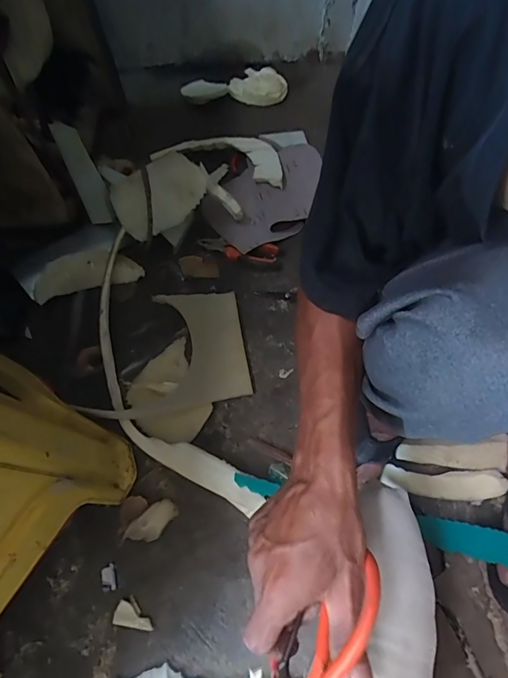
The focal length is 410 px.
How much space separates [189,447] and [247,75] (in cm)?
95.0

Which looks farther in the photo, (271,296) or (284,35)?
(284,35)

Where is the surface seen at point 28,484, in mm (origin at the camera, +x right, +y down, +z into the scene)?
(-224, 144, 410)

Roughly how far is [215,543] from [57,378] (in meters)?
0.34

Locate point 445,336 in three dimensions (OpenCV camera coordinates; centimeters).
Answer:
(10.6, -0.1, 22.8)

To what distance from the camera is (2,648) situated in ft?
1.68

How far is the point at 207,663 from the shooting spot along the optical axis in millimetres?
510

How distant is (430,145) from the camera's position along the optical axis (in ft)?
0.79

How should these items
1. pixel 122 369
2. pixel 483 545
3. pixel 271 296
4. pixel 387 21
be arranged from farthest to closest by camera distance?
pixel 271 296, pixel 122 369, pixel 483 545, pixel 387 21

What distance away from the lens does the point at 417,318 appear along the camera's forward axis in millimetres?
246

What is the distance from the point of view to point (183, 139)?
863 mm

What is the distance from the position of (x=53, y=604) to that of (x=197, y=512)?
210 millimetres

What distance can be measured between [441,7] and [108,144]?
890 mm

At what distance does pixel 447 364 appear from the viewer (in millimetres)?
229

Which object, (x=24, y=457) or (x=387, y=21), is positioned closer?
(x=387, y=21)

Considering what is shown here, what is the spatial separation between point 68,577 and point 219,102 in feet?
3.21

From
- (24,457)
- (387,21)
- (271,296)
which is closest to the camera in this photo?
(387,21)

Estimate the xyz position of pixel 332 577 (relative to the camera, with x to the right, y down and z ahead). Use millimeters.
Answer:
(54, 165, 286)

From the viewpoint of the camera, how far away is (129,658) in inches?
20.05

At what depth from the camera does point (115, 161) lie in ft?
2.68

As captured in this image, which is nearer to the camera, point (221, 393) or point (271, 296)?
point (221, 393)

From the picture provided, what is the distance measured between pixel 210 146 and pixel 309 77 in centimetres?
41.1

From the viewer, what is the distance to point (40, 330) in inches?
27.09
